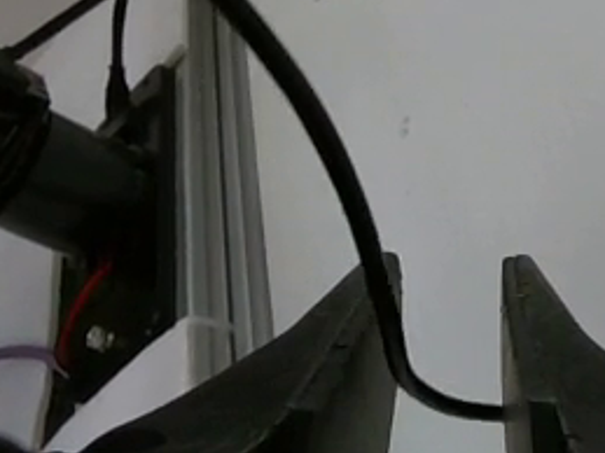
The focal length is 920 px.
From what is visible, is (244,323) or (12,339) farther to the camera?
(12,339)

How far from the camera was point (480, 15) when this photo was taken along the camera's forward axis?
343 mm

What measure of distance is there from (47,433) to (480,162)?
0.277m

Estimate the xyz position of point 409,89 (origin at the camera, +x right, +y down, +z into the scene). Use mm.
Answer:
(42, -54, 359)

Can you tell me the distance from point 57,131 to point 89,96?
18.9 cm

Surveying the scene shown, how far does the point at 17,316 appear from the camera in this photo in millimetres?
569

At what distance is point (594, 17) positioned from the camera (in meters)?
0.290

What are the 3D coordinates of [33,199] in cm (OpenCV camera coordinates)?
(-12.0, -1.3, 45.2)

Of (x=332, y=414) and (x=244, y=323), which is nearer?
(x=332, y=414)

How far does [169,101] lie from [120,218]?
3.14 inches

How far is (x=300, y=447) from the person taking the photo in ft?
0.269

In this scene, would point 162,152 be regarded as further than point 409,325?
Yes

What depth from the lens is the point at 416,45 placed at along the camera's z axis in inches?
14.50

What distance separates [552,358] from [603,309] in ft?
0.510

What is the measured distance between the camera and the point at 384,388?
0.141m

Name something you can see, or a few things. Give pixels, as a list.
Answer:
- cable [307, 103]

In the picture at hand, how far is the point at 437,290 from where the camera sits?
29.7cm

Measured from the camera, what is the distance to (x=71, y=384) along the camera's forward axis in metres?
0.463
